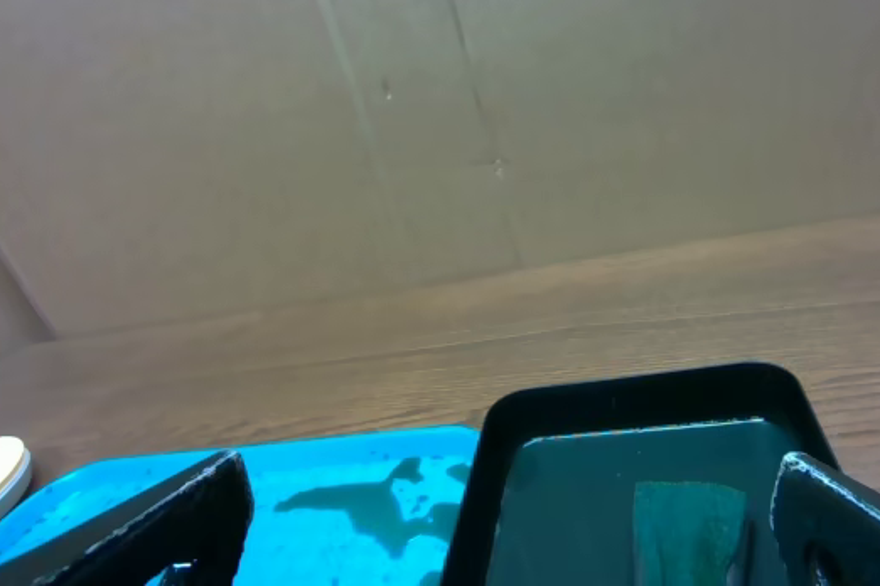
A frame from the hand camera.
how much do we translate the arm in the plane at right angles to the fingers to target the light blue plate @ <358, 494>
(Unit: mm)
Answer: 105 left; 217 down
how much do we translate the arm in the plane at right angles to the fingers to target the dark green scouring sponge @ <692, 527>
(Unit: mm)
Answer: 84 right; 138 down
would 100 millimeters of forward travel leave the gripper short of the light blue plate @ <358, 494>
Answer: yes
